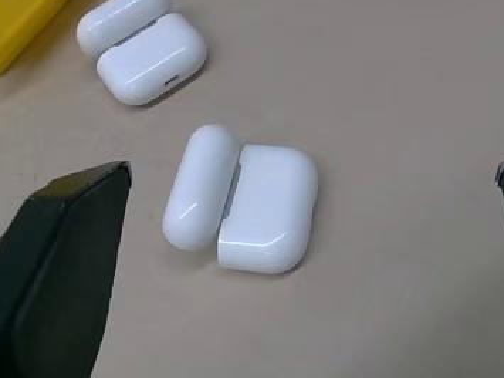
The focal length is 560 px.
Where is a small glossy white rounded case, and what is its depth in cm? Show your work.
Position in the image: (256, 196)
Edge pixels: (175, 182), (311, 223)
Size in pixels = sqrt((311 - 175)^2 + (223 - 182)^2) = 142 px
Physical size ≈ 5.1 cm
Distance from the camera = focal length * physical size / size in pixels = 560 * 5.1 / 142 = 20.1 cm
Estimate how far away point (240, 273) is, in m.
0.204
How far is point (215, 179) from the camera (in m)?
0.203
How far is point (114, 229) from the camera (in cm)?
9.2
